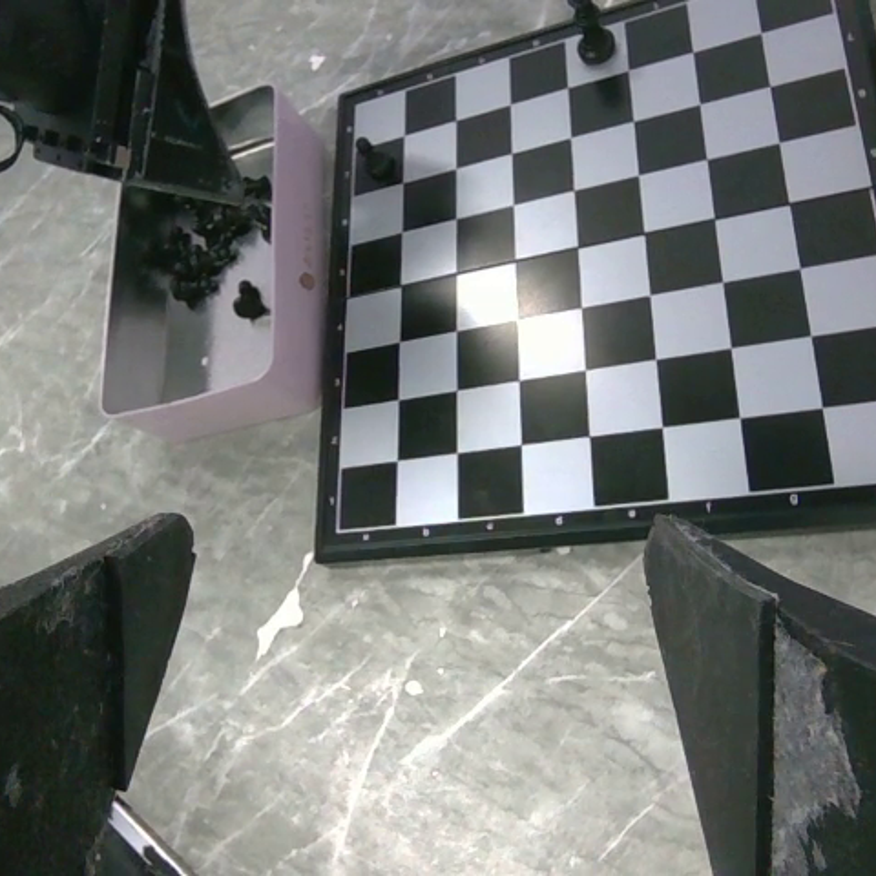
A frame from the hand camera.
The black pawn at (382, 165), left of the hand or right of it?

left

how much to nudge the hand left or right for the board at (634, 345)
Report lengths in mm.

89 mm right or so.

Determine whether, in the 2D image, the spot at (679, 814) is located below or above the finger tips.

The spot at (679, 814) appears below the finger tips in the 2D image.

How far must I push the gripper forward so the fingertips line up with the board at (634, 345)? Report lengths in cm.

I'd say 17.8 cm.

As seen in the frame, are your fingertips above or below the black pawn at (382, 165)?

The fingertips appear below the black pawn at (382, 165) in the frame.

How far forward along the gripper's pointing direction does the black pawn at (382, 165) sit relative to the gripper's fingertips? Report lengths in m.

It's 0.316 m.

